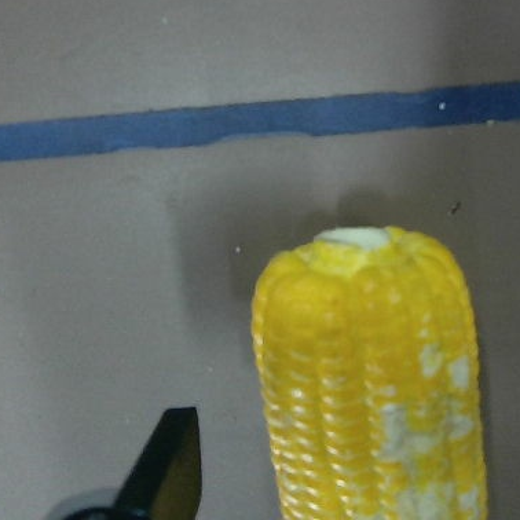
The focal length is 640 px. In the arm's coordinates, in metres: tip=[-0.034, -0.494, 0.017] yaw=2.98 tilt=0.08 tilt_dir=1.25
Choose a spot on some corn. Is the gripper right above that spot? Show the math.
Corn: pixel (365, 333)
Spot straight below the gripper: (388, 421)
Offset right in the image ≈ -0.006 m
Offset up in the image ≈ 0.032 m
Image right, in the arm's axes = (cos(yaw), sin(yaw)) = (cos(2.98), sin(2.98)) = (-0.987, 0.161)
Image up, in the arm's axes = (-sin(yaw), cos(yaw)) = (-0.161, -0.987)
Move = offset right * image right + offset up * image up = -0.006 * (-0.987, 0.161) + 0.032 * (-0.161, -0.987) = (0.001, -0.033) m
Goal = tip + move = (-0.034, -0.494) + (0.001, -0.033) = (-0.033, -0.527) m
Distance to move = sqrt(0.001^2 + (-0.033)^2) = 0.033 m
Lined up (within 0.02 m)? 0.033 >= 0.02, so no
